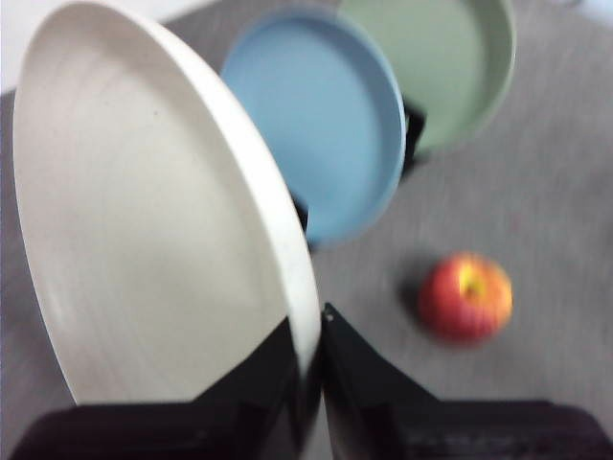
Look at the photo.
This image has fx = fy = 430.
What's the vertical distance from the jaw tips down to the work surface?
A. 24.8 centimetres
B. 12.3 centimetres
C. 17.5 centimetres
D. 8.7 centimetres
A
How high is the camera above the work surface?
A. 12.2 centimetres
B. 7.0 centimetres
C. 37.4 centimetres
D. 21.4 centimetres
C
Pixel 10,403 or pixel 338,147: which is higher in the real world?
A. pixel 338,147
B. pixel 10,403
A
